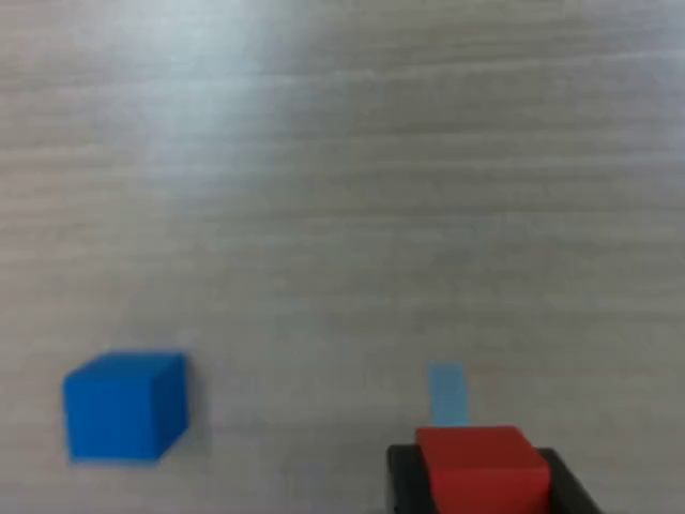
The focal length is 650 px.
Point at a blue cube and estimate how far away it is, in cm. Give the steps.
Pixel: (124, 398)
Edges: (64, 406), (186, 406)
Span in the image = 186 - 64 = 122 px
Real span ≈ 3.5 cm
Depth = focal length · real span / span in the image = 650 · 3.5 / 122 = 18.6 cm
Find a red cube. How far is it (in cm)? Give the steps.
Pixel: (486, 470)
Edges: (427, 470), (548, 470)
Span in the image = 548 - 427 = 121 px
Real span ≈ 2.6 cm
Depth = focal length · real span / span in the image = 650 · 2.6 / 121 = 14.0 cm
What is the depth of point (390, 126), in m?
0.184
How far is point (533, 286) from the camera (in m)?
0.188
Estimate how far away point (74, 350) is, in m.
0.205
